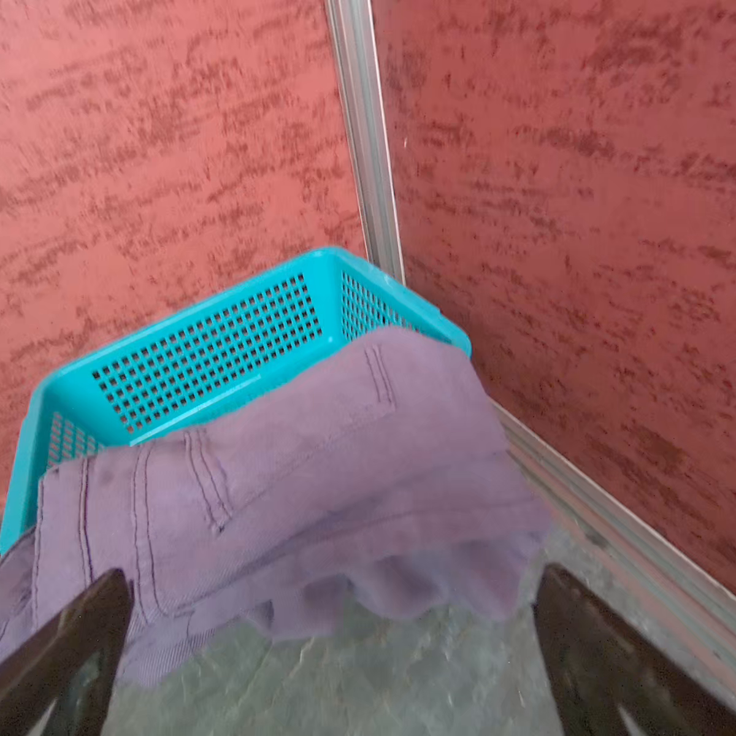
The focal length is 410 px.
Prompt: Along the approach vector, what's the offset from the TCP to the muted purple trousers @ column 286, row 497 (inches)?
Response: 3.4 inches

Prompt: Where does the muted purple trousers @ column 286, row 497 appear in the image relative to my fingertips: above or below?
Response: Above

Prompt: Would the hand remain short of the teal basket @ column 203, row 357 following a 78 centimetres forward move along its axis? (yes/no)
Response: No

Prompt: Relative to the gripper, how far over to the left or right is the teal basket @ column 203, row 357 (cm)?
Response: 14.4 centimetres to the left

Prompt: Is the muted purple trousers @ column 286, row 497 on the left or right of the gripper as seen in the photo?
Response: Left

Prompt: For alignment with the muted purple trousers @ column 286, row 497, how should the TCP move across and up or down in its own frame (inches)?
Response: 0.8 inches to the left, 2.1 inches down

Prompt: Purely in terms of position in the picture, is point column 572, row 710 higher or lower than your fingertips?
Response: Lower

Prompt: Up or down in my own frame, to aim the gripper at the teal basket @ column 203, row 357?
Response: Down

